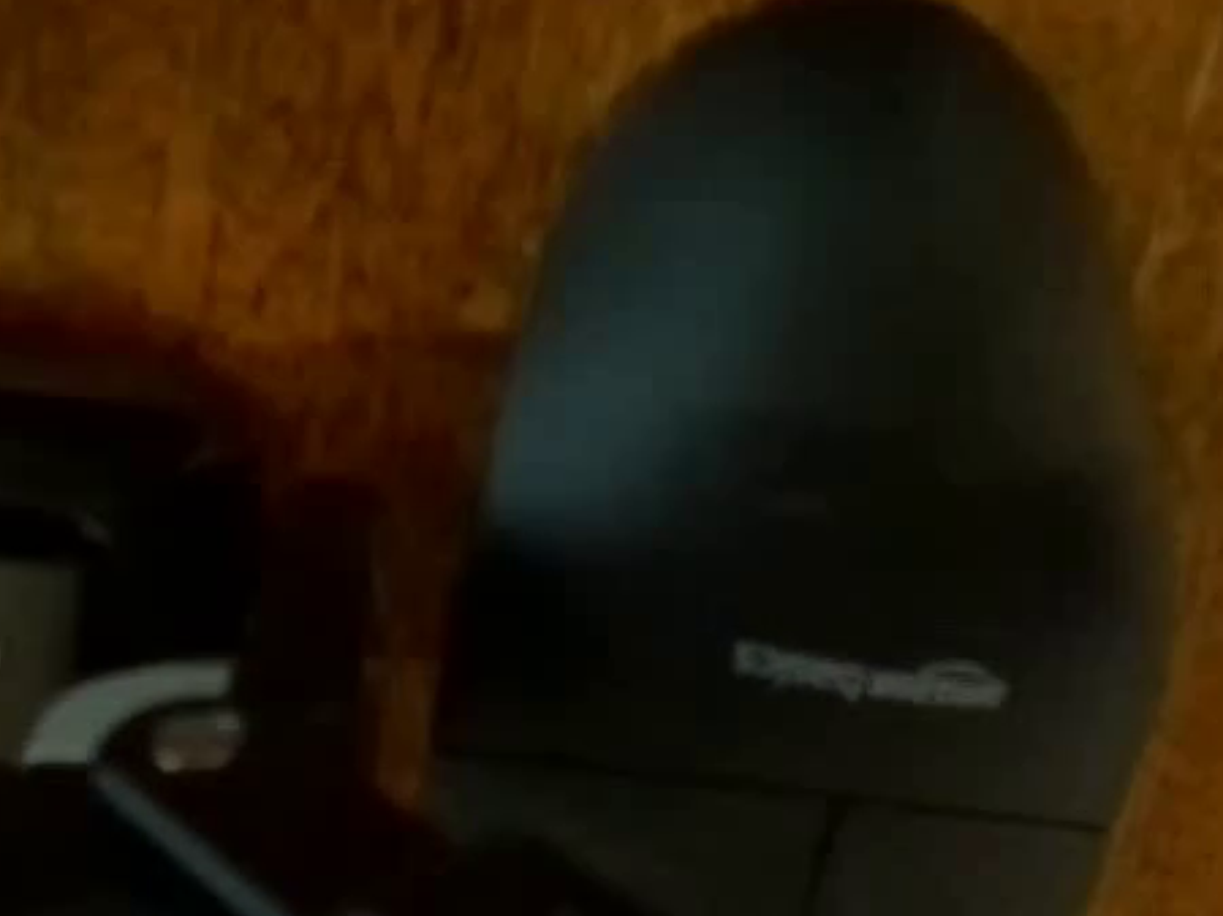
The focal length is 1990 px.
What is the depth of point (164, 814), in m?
0.109
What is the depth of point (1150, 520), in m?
0.164
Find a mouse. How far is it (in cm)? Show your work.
Pixel: (808, 441)
Endpoints: (494, 405), (1169, 563)
Apparent size = sqrt((1169 - 494)^2 + (563 - 405)^2) = 693 px
Physical size: about 5.7 cm
Distance = focal length * physical size / apparent size = 1990 * 5.7 / 693 = 16.4 cm
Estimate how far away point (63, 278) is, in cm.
16.7
